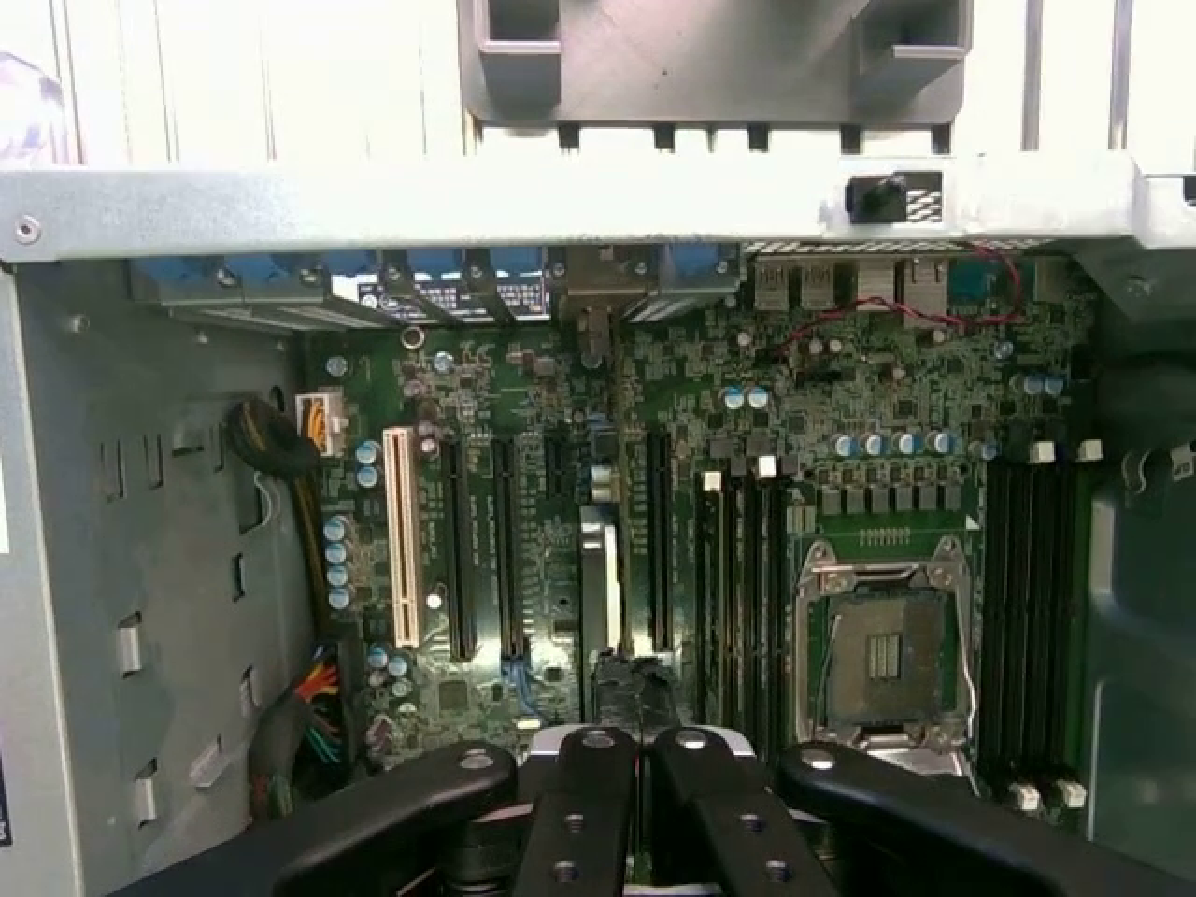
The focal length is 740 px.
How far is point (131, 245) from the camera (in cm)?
13.8
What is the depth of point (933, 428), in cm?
30.4
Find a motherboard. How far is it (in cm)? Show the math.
Location: (767, 490)
Edges: (322, 493), (1081, 525)
Apparent size = √((1081 − 322)² + (525 − 493)²) = 760 px
Physical size ≈ 31.7 cm
Distance = focal length × physical size / apparent size = 740 × 31.7 / 760 = 30.9 cm
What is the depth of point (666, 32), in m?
0.296
